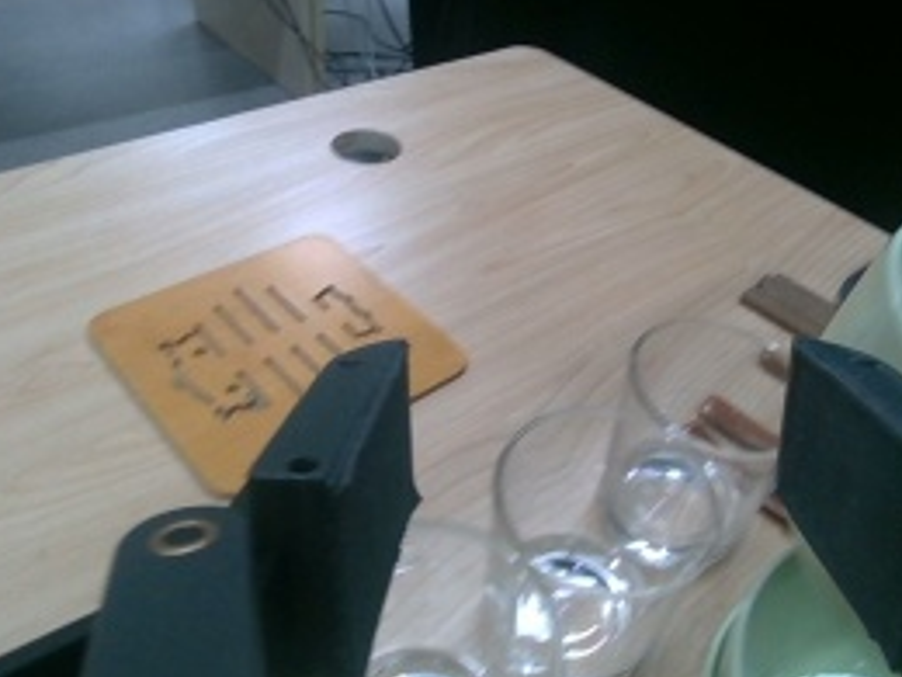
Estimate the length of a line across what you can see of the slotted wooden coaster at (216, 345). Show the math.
Real size ~ 13.8 cm
Opposite edges: (151, 412), (388, 289)
Apparent size = sqrt((388 - 151)**2 + (412 - 289)**2) = 267 px
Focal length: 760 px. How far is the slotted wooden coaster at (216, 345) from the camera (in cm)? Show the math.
Depth = focal length * real size / apparent size = 760 * 13.8 / 267 = 39.3 cm
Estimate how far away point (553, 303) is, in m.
0.44
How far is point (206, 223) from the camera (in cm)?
44.7
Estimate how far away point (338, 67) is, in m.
1.91
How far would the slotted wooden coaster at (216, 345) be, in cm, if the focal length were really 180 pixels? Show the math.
Depth = focal length * real size / apparent size = 180 * 13.8 / 267 = 9.3 cm
